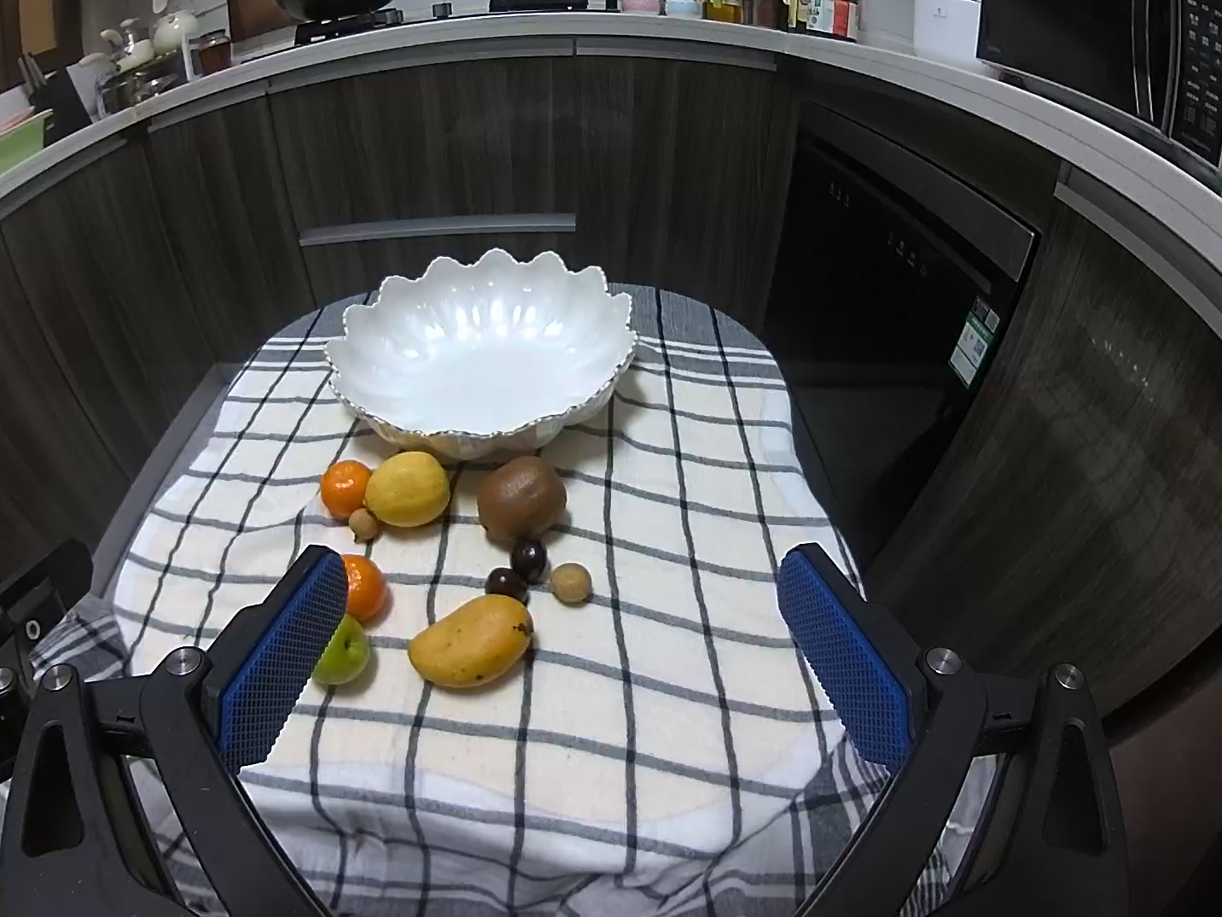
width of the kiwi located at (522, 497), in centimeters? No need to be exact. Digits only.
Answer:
6
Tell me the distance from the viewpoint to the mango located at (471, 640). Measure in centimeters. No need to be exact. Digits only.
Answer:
27
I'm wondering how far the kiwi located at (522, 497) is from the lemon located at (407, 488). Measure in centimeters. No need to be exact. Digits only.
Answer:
8
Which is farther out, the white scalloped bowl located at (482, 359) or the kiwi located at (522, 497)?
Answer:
white scalloped bowl
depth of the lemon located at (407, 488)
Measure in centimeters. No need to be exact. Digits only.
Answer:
35
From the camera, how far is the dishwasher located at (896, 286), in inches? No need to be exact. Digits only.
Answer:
21
